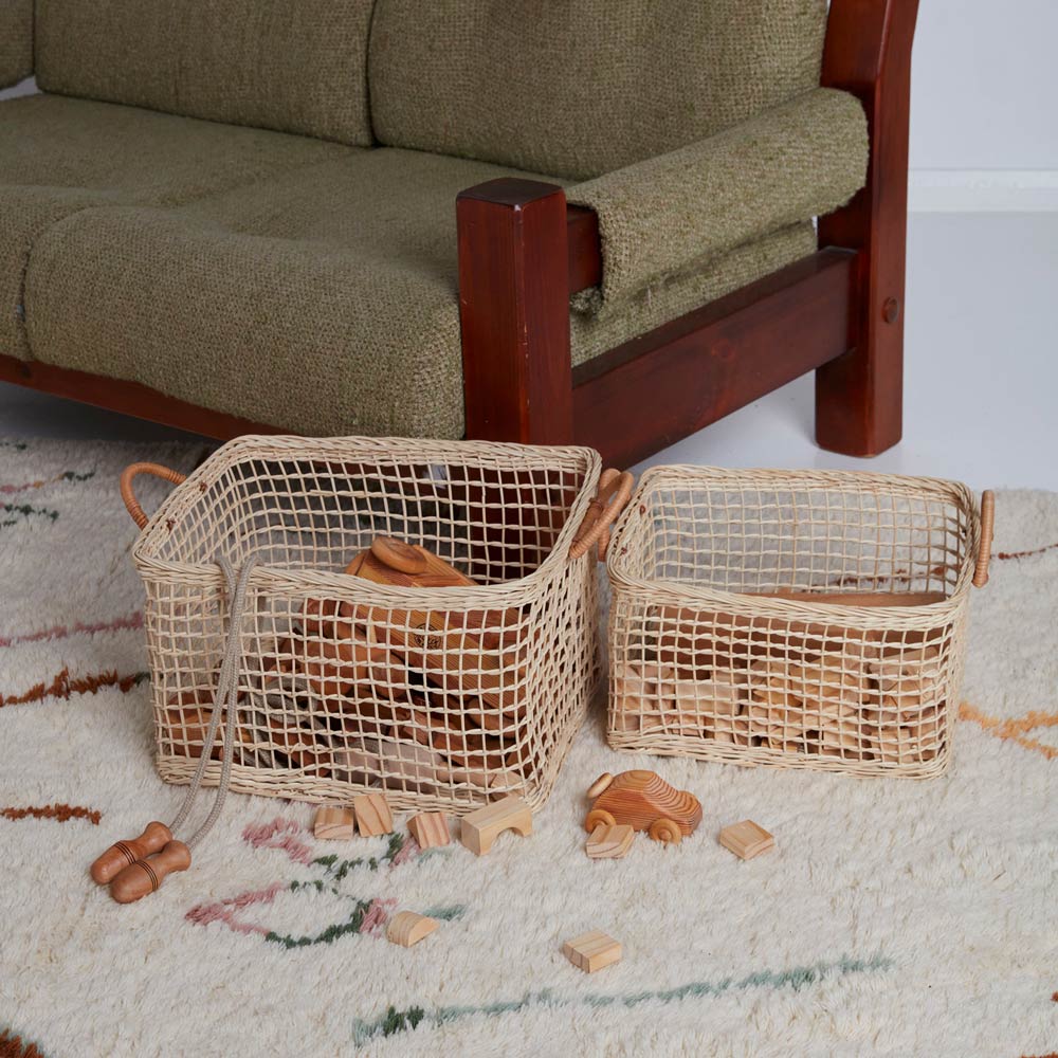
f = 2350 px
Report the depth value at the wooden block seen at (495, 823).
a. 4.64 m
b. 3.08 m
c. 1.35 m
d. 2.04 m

d

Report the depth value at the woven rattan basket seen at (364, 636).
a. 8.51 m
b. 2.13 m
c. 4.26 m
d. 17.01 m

b

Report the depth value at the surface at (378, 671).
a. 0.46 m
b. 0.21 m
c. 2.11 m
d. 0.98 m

c

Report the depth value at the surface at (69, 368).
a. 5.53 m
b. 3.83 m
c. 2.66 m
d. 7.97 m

c

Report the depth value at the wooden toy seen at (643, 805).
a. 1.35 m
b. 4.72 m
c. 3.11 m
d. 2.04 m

d

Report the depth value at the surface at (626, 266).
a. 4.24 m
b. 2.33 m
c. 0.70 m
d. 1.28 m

b

